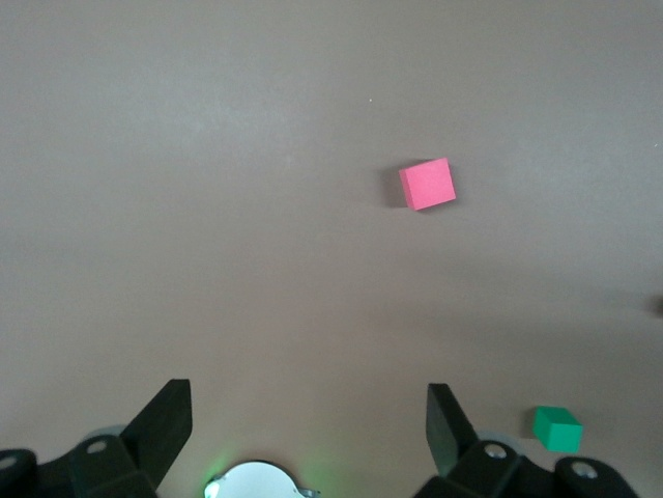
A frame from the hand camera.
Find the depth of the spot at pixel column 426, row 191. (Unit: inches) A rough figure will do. 22in
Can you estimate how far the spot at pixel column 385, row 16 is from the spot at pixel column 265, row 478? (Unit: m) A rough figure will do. 0.77m
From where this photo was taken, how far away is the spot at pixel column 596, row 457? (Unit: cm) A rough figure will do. 69cm
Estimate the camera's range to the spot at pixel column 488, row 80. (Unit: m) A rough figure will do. 0.58m
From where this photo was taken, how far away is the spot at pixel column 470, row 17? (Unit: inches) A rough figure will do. 22in
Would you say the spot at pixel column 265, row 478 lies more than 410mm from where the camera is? yes
